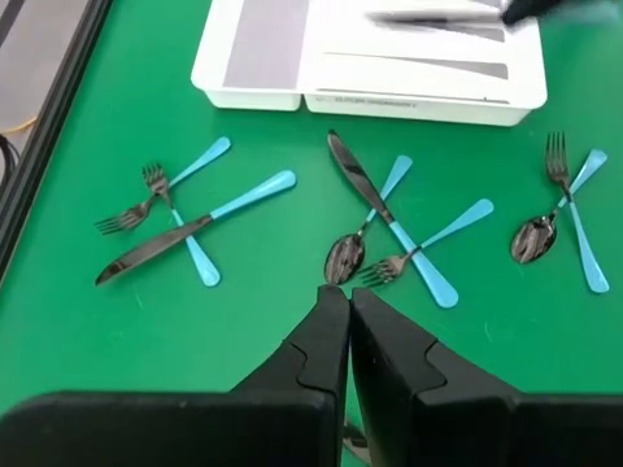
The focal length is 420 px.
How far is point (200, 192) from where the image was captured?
0.467 m

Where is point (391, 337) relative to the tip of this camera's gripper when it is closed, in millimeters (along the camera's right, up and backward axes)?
(4, 1, 33)

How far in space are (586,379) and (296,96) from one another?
1.302ft

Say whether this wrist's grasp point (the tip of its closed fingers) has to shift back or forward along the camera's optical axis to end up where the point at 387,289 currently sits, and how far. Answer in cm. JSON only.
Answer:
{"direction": "forward", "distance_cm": 30.3}

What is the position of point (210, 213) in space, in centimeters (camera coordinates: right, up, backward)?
(-10.6, 2.1, -44.6)

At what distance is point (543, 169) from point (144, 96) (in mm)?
480

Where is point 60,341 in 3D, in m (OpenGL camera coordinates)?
(-0.244, -0.105, -0.405)

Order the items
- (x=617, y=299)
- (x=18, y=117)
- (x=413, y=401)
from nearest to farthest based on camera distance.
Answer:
1. (x=413, y=401)
2. (x=617, y=299)
3. (x=18, y=117)

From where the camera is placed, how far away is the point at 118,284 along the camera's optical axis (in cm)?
42.7

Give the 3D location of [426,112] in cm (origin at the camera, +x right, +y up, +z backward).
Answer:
(12.9, 13.7, -47.3)

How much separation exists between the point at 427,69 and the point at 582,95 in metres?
0.184

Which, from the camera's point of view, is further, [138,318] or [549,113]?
[549,113]

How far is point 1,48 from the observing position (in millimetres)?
1727

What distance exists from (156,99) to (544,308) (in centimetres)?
49.7

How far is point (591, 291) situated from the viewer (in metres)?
0.402

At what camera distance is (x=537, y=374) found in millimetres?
375

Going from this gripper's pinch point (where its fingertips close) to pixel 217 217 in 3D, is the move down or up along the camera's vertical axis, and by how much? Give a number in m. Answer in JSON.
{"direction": "up", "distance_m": 0.037}

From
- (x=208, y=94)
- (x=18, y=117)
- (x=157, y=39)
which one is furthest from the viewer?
(x=18, y=117)

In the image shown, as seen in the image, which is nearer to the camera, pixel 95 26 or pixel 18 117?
pixel 95 26

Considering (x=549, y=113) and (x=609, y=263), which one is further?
(x=549, y=113)

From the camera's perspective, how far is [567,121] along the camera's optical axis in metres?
0.482

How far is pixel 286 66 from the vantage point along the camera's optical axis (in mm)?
534

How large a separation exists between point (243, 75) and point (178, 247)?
0.237m

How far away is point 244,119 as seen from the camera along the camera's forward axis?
0.505 meters

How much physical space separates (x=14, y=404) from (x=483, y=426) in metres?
0.467

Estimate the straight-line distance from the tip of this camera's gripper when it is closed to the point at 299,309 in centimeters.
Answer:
30.5

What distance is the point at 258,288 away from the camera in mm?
419
